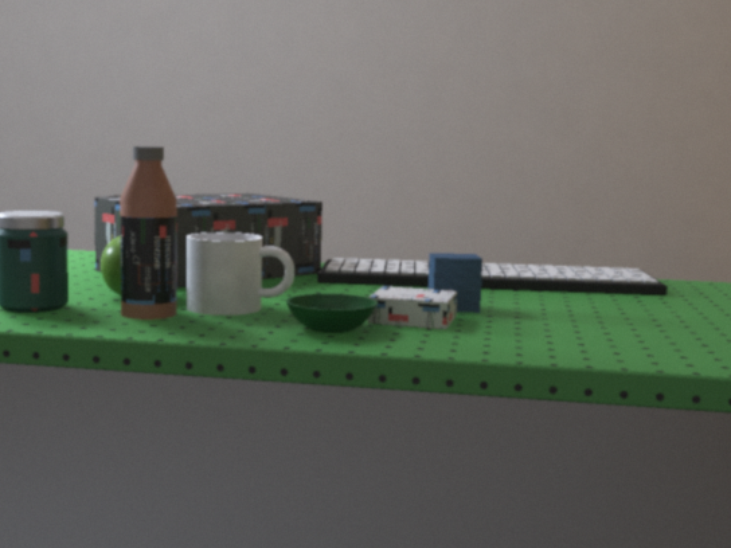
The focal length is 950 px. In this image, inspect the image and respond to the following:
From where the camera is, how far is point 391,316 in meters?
0.95

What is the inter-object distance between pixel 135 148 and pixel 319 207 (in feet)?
1.19

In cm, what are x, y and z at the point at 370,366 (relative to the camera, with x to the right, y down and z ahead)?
(0.4, 8.0, 82.6)

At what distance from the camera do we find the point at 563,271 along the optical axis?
1243 mm

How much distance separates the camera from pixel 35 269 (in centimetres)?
95.3

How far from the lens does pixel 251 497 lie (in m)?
2.35

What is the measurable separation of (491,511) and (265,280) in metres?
1.30

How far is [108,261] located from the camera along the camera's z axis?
103.0 centimetres

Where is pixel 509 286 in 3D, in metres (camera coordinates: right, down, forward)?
(0.180, 0.016, 1.186)

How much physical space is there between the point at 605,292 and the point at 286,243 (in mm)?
407

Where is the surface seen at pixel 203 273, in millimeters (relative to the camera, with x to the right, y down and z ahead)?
(-166, -1, 977)

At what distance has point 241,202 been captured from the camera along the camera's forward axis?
121.8cm

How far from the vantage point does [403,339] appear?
0.89 metres

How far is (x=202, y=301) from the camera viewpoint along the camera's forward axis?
0.98 meters

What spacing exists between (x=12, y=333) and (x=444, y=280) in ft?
1.44

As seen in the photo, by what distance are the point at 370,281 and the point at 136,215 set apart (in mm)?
355

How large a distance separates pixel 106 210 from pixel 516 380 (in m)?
0.63

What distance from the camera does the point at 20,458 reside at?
8.423ft
